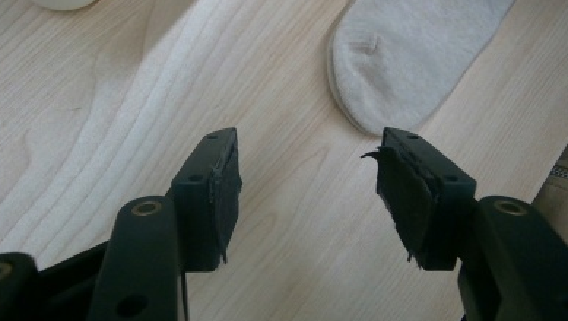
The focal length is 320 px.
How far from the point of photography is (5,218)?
0.540 feet

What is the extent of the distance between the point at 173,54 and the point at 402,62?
137 millimetres

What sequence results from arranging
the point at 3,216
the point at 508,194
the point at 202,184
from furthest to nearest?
the point at 508,194, the point at 3,216, the point at 202,184

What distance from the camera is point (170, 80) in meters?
0.180

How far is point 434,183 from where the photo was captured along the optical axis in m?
0.078

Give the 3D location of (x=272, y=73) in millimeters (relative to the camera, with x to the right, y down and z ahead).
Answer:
(-7, -51, 186)

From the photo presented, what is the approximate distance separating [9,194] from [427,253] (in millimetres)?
199

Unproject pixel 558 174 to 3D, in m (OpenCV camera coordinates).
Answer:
(0.202, 0.010, 0.229)

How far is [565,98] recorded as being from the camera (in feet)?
0.675

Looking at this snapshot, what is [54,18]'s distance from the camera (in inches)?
6.92

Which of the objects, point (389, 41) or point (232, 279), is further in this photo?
point (389, 41)

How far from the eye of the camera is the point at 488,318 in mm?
63

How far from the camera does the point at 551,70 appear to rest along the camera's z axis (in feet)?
0.677

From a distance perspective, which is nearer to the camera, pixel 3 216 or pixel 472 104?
pixel 3 216

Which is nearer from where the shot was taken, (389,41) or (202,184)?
(202,184)

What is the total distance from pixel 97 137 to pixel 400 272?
18.7 centimetres

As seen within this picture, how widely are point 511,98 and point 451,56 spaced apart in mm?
49

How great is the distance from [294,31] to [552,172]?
216 millimetres

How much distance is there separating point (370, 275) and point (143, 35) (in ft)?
0.619

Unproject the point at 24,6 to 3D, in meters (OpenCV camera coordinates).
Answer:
(-0.143, -0.085, 0.174)

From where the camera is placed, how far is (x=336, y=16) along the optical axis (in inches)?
7.64

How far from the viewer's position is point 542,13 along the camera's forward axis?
21.0 cm

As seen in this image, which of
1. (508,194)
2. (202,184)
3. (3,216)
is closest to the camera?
(202,184)
